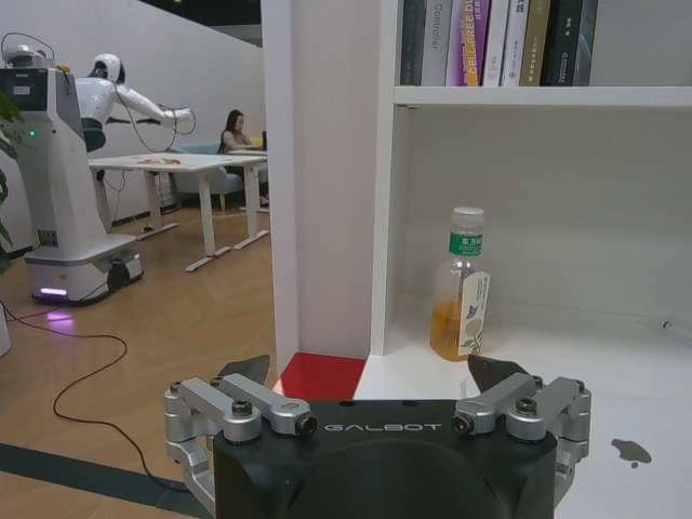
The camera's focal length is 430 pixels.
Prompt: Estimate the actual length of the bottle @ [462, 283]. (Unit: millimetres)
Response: ~203 mm

